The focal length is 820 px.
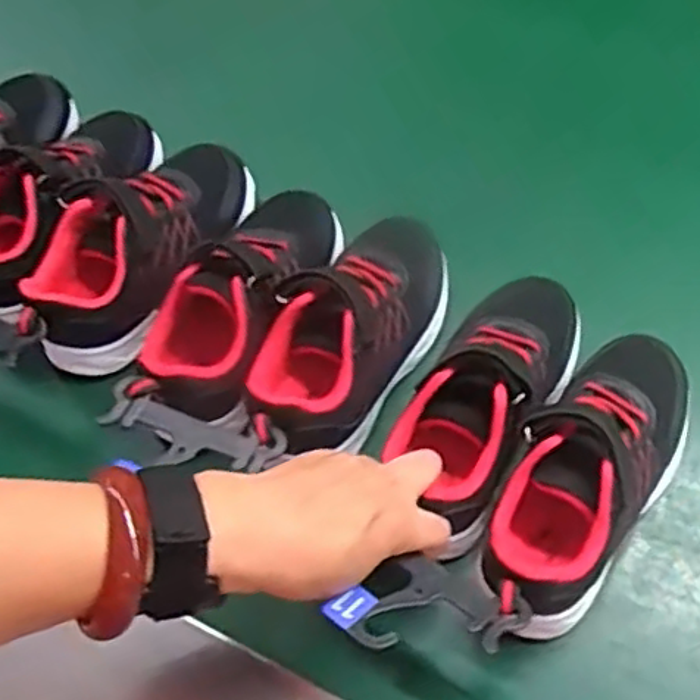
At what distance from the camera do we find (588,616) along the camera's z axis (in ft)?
1.47

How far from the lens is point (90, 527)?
0.34 meters

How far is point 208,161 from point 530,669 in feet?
1.41

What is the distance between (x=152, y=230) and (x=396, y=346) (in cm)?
18.3

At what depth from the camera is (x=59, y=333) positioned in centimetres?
55.1

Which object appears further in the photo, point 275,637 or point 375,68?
point 375,68

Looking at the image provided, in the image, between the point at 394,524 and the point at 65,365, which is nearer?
the point at 394,524

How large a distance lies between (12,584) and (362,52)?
55.32 inches

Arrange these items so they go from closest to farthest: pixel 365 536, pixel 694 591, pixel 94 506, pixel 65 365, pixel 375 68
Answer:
pixel 94 506
pixel 365 536
pixel 694 591
pixel 65 365
pixel 375 68

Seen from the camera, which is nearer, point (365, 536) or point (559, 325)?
point (365, 536)

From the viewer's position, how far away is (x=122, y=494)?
35.8 centimetres

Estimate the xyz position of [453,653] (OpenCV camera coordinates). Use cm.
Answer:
(5.8, 17.0, 45.1)

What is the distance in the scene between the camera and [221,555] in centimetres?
35.0

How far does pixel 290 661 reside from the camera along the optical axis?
457mm

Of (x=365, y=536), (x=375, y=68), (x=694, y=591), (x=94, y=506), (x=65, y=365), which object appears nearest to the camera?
(x=94, y=506)

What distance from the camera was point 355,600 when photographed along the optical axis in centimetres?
39.5

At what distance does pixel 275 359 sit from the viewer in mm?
509

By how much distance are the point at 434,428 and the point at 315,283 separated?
0.374 feet

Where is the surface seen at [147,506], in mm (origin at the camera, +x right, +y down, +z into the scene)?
(-83, 66, 356)

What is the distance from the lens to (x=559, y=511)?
18.21 inches

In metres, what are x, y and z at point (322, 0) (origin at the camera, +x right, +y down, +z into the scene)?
(-0.039, -0.568, 1.391)

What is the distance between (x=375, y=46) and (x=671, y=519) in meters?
1.24

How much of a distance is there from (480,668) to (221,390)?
0.730 feet
